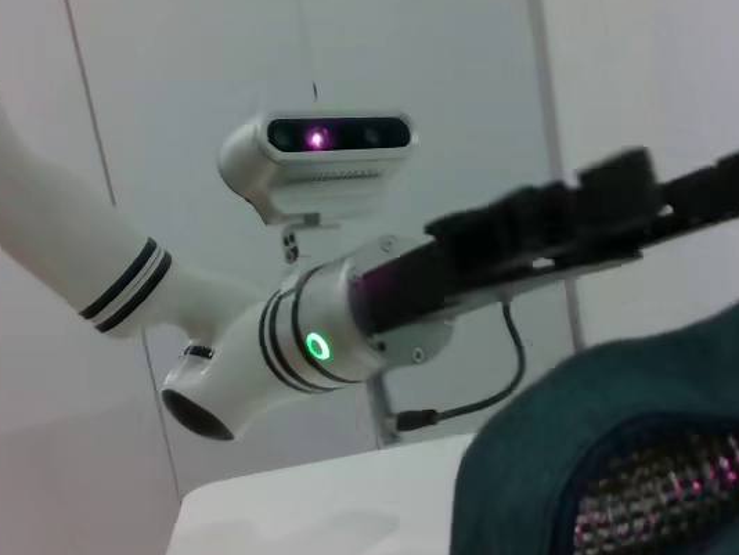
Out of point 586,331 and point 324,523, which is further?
point 586,331

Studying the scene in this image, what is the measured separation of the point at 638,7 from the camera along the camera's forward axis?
961 millimetres

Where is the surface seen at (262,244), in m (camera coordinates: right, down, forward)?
(-0.178, -0.055, 1.390)

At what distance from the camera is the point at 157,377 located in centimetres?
140.0

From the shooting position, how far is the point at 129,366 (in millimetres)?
1401

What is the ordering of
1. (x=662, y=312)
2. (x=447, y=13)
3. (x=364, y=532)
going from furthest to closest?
(x=447, y=13)
(x=662, y=312)
(x=364, y=532)

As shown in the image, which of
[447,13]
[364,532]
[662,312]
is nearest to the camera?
[364,532]

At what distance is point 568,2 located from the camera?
1.163m

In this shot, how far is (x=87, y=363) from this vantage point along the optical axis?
4.588ft

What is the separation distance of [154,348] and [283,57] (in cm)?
51.8

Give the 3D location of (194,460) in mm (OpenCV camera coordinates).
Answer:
(-301, 315, 1443)

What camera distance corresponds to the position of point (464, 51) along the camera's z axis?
132.5 cm

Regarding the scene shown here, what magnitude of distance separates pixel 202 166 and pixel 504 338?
579 millimetres

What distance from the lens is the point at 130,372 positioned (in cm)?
140.4

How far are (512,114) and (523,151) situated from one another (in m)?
0.062

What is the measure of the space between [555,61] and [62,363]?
3.026 ft

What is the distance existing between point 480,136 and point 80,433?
2.725ft

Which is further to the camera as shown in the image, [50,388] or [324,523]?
[50,388]

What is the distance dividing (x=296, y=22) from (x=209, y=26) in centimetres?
13.7

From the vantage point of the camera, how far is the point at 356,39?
1.322m

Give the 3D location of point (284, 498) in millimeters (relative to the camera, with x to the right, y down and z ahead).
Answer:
(-59, 155, 585)

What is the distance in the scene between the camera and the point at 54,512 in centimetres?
144.2
